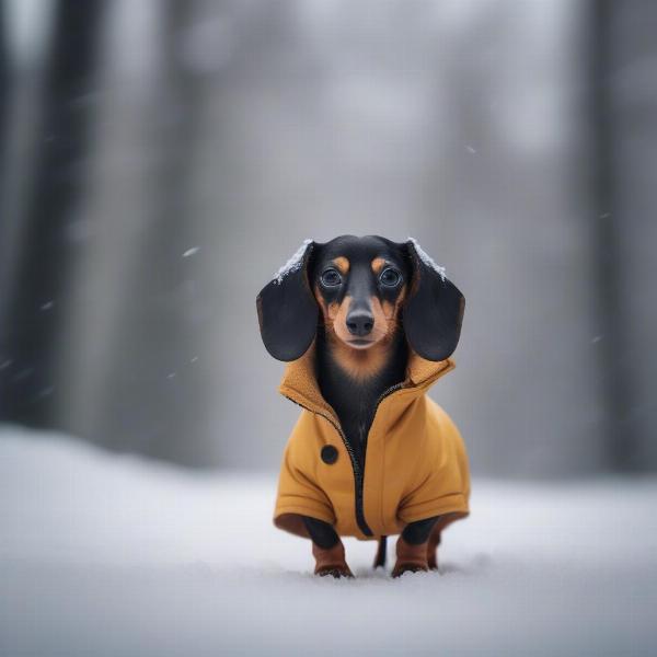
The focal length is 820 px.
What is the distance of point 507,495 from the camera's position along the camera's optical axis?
122 inches

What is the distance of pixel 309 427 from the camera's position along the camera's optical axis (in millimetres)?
1585

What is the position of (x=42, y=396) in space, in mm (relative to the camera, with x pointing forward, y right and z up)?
(3461, -1208, -289)

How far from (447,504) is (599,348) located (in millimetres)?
2279

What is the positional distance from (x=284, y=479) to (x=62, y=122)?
2.51 metres

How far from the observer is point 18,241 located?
342 centimetres

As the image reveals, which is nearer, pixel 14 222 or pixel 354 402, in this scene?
pixel 354 402

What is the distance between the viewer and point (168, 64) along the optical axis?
3.71 m

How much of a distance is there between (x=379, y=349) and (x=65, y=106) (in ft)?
8.29

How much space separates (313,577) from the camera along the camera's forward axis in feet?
4.85

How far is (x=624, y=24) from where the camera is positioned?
11.9 ft

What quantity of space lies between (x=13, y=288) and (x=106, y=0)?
1.32 m

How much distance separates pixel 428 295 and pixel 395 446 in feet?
0.96

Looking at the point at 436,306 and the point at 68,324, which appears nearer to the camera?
the point at 436,306

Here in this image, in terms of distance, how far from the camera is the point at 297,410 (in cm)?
360

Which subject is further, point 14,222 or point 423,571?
point 14,222

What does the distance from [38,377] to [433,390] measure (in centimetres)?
170

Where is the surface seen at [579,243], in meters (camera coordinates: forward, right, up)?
(3.61, 1.11, 0.37)

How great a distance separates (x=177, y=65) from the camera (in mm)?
3719

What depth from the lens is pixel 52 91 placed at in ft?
11.6

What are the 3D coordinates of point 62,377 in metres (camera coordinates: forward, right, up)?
(3.50, -1.13, -0.21)
